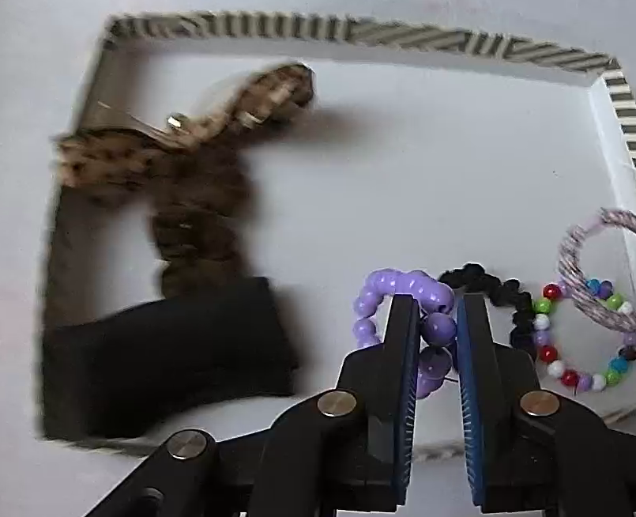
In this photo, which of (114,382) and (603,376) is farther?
(603,376)

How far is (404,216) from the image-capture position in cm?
25.2

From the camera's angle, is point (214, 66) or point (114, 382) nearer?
point (114, 382)

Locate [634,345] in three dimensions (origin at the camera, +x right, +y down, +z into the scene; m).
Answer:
(0.173, 0.056, 0.229)

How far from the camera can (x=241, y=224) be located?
0.809 feet

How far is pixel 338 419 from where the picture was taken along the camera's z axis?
0.265 feet

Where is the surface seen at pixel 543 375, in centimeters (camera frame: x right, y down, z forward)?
(11.2, 6.4, 22.6)

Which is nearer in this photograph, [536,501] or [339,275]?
[536,501]

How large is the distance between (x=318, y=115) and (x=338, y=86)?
0.078ft

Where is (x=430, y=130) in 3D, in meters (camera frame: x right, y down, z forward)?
(0.064, -0.074, 0.268)

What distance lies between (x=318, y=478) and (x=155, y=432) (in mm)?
164

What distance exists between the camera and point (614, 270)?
24.8cm

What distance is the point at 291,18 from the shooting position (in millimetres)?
248

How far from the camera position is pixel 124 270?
0.773 feet

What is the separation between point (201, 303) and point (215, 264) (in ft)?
0.074

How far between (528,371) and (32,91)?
31.3 cm

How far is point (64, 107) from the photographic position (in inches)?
10.26

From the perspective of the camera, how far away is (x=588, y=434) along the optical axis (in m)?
0.067

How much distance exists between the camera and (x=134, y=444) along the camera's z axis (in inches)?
7.58

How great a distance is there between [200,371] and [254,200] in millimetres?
94

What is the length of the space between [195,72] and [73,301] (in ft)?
0.485

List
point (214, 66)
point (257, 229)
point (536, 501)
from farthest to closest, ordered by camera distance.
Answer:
point (214, 66) > point (257, 229) > point (536, 501)

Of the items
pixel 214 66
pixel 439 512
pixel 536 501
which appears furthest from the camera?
pixel 214 66
